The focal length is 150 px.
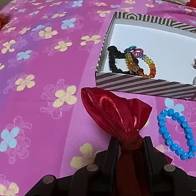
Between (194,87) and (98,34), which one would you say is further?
(98,34)

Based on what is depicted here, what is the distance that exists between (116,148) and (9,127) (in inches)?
6.83

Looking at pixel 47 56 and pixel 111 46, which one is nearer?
pixel 111 46

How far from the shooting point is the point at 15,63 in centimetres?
27.4

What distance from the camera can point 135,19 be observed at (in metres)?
0.320

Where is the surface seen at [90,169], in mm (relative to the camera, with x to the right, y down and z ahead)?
(-6, 41, 78)

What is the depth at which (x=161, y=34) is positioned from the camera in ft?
1.021

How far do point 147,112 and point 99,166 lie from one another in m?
0.069

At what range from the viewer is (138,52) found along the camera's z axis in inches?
9.98

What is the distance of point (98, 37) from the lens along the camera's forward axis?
0.307 m

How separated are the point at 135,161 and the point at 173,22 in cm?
35.1

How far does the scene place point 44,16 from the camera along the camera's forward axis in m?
0.415

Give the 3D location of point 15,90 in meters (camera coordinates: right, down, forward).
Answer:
(-0.147, -0.015, 0.228)

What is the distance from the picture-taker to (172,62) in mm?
249

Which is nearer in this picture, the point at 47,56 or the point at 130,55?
the point at 130,55

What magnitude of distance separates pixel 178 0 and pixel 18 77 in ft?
2.972

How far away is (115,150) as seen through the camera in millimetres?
97

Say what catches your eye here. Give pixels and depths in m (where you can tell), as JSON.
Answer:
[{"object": "blue bead bracelet", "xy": [176, 135]}, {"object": "red satin bow", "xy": [119, 115], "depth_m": 0.114}, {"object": "black scrunchie", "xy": [113, 57], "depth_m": 0.227}, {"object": "rainbow bead bracelet", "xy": [143, 65]}, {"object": "striped box lid", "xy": [179, 90], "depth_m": 0.181}, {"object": "pink flowered bedspread", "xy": [37, 93], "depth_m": 0.220}]
